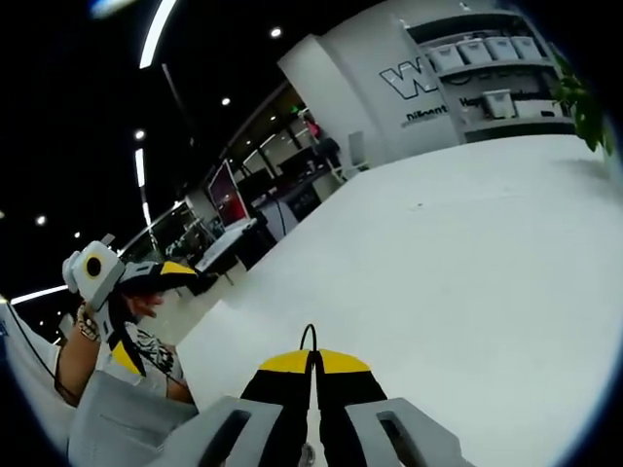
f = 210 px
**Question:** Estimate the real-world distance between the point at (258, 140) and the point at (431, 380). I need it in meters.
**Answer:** ~4.21 metres.

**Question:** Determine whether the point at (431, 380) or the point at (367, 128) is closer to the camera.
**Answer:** The point at (431, 380).

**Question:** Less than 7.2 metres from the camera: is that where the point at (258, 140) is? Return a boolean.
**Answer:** True

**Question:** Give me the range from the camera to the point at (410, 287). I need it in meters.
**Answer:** ~0.26 metres.

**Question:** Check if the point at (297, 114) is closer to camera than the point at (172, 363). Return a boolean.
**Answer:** False

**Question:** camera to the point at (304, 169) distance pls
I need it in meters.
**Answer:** ~2.62 metres.

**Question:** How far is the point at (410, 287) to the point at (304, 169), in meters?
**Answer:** ~2.63 metres.

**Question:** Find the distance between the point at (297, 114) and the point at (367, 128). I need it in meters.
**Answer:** ~1.50 metres.

